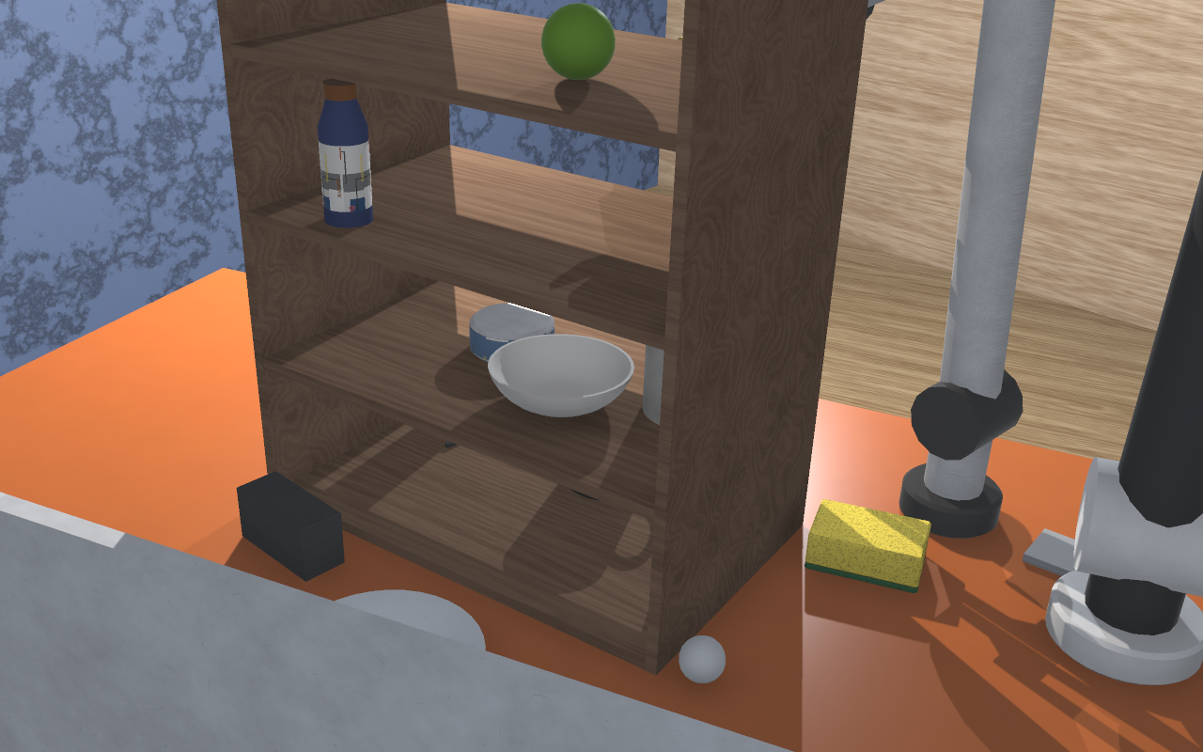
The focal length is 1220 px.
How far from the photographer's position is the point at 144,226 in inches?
133.05

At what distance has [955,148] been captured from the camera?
13.671ft

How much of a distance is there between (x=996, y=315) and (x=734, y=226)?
36.4 cm

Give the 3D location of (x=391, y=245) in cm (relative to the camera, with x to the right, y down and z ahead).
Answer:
(-18.3, -11.3, 106.1)

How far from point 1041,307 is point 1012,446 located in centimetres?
282.1

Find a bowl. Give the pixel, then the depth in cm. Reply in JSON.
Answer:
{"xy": [560, 373], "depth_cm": 117.2}

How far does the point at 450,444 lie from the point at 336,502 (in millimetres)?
156

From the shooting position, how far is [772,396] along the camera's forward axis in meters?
1.090

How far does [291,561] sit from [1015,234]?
74.5 cm

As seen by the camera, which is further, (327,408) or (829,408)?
(829,408)

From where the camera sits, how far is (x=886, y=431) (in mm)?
1445

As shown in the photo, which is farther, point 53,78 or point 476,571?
point 53,78

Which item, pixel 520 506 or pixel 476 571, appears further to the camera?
pixel 520 506

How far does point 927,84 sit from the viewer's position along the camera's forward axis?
416.0 cm

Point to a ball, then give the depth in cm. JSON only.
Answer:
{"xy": [702, 659], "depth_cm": 101.5}

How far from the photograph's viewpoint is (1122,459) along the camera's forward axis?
3.370 ft

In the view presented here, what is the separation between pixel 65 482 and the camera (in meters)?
1.289

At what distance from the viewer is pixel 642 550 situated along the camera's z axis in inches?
46.90

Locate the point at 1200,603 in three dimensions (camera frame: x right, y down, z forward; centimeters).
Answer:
(57.2, 21.7, 116.1)
